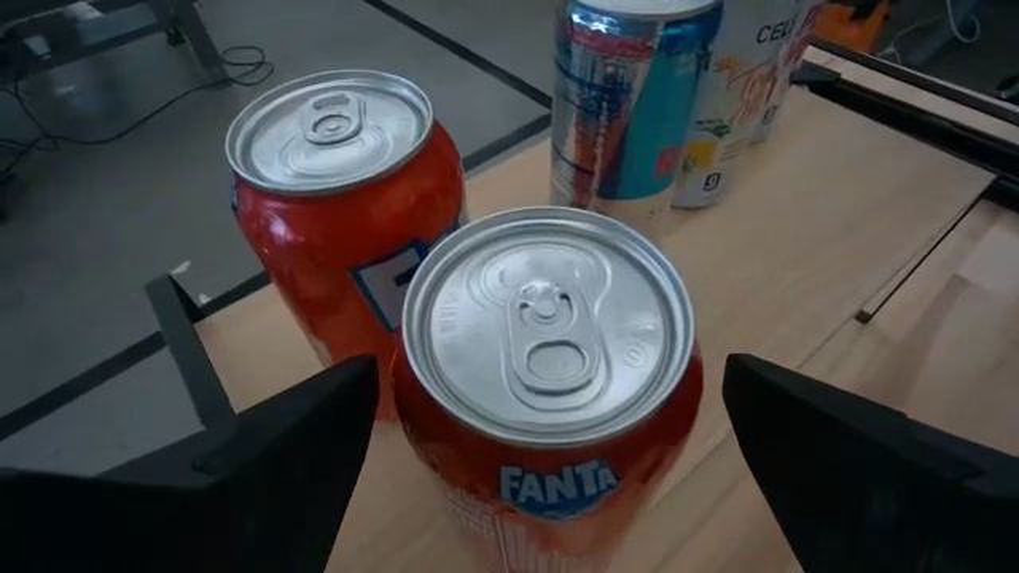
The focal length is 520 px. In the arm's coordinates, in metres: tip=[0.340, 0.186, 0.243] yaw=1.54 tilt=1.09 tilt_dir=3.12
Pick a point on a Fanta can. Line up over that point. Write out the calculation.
Fanta can: pixel (546, 366)
Going straight down, the gripper lands at: (560, 381)
Error right in the picture ≈ -0.005 m
Error up in the picture ≈ -0.009 m, after correcting for the viewing angle (in raw pixels, the point is above the landing spot)
Picture right, in the arm's axes = (cos(yaw), sin(yaw)) = (cos(1.54), sin(1.54)) = (0.031, 1.000)
Picture up, in the arm's axes = (-sin(yaw), cos(yaw)) = (-1.000, 0.031)
Move = error right × picture right + error up × picture up = -0.005 × (0.031, 1.000) + (-0.009) × (-1.000, 0.031) = (0.009, -0.005) m
New position = tip + move = (0.340, 0.186) + (0.009, -0.005) = (0.349, 0.181) m
Length of the move = √(0.009² + (-0.005)²) = 0.010 m
Lined up to begin with (within 0.02 m)? 0.010 < 0.02, so yes
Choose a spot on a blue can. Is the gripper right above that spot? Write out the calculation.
Blue can: pixel (639, 96)
Going straight down, the gripper lands at: (560, 381)
Error right in the picture ≈ 0.029 m
Error up in the picture ≈ 0.095 m
Picture right, in the arm's axes = (cos(yaw), sin(yaw)) = (cos(1.54), sin(1.54)) = (0.031, 1.000)
Picture up, in the arm's axes = (-sin(yaw), cos(yaw)) = (-1.000, 0.031)
Move = error right × picture right + error up × picture up = 0.029 × (0.031, 1.000) + 0.095 × (-1.000, 0.031) = (-0.094, 0.032) m
New position = tip + move = (0.340, 0.186) + (-0.094, 0.032) = (0.246, 0.218) m
Length of the move = √((-0.094)² + 0.032²) = 0.099 m
Lined up (within 0.02 m)? 0.099 ≥ 0.02, so no
